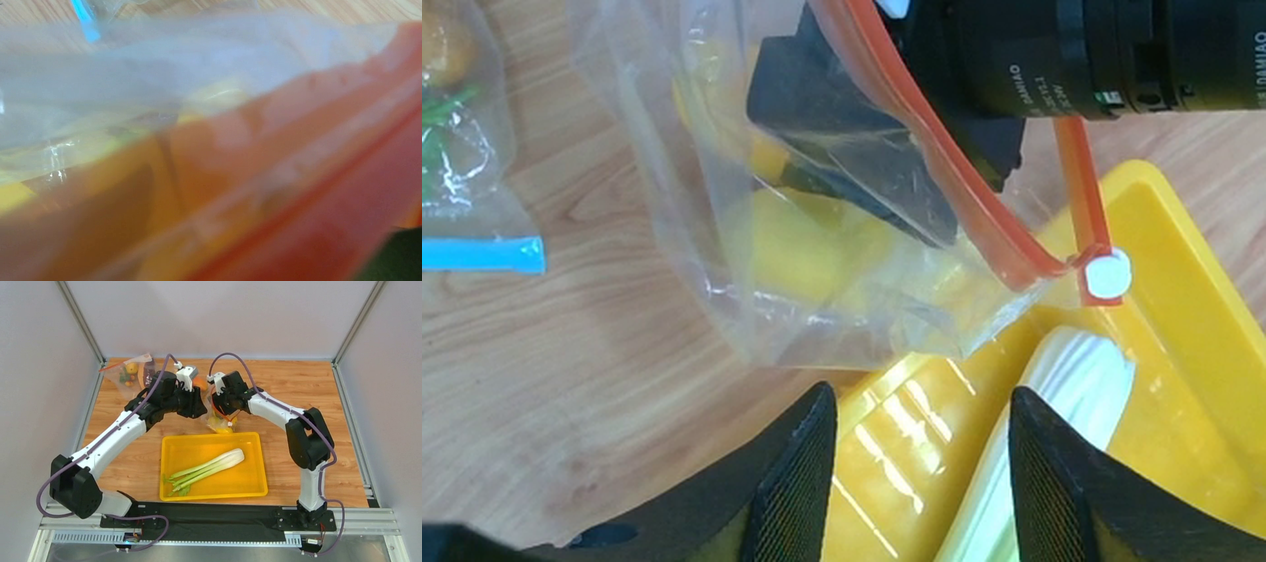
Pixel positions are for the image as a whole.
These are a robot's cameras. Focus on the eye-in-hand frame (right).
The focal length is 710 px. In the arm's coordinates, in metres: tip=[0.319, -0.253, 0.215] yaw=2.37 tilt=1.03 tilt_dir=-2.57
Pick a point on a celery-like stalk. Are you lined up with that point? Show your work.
Celery-like stalk: at (1078, 387)
Where the gripper would land, going straight down: (775, 401)
Gap right in the image: about 0.139 m
Gap up in the image: about 0.007 m
Image right, in the arm's axes = (cos(yaw), sin(yaw)) = (cos(2.37), sin(2.37)) = (-0.717, 0.697)
Image up, in the arm's axes = (-sin(yaw), cos(yaw)) = (-0.697, -0.717)
Move = gap right * image right + gap up * image up = 0.139 * (-0.717, 0.697) + 0.007 * (-0.697, -0.717) = (-0.105, 0.092) m
Goal = tip + move = (0.319, -0.253) + (-0.105, 0.092) = (0.214, -0.161) m
Distance to move = sqrt((-0.105)^2 + 0.092^2) = 0.140 m
Lined up (within 0.02 m)? 0.140 >= 0.02, so no
